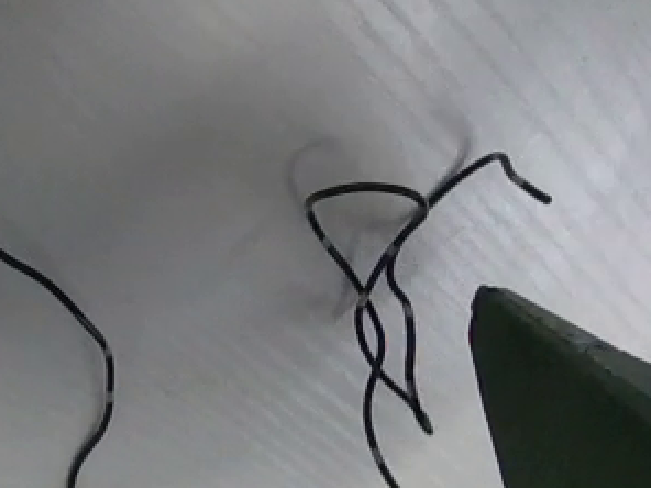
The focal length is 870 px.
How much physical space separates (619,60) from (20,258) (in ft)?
0.363

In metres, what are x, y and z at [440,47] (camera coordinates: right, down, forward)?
(0.019, -0.033, 0.147)

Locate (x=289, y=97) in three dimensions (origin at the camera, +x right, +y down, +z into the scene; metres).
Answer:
(-0.006, -0.025, 0.144)

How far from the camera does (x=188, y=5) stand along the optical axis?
132 mm

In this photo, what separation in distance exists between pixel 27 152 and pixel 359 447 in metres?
0.095

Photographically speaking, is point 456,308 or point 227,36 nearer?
point 227,36

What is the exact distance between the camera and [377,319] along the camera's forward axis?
6.73 inches

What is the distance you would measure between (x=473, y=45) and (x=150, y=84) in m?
0.055

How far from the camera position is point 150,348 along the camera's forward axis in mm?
161

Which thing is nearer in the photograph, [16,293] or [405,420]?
[16,293]

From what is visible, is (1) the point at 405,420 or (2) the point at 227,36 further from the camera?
(1) the point at 405,420

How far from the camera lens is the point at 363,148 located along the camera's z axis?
0.152m

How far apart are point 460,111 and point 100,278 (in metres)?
0.070

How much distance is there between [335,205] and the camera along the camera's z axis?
0.156 m

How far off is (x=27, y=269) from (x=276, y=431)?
0.063 meters

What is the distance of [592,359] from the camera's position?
11.2cm

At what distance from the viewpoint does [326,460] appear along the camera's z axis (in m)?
0.186

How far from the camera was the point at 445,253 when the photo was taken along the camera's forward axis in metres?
0.168

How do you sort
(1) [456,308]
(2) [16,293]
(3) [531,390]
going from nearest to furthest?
(3) [531,390], (2) [16,293], (1) [456,308]

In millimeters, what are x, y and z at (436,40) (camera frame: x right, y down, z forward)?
(18, -34, 146)

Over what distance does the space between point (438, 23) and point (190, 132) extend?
0.148ft

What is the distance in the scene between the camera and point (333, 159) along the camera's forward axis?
15.2 centimetres

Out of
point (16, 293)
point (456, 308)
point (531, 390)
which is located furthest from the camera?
point (456, 308)
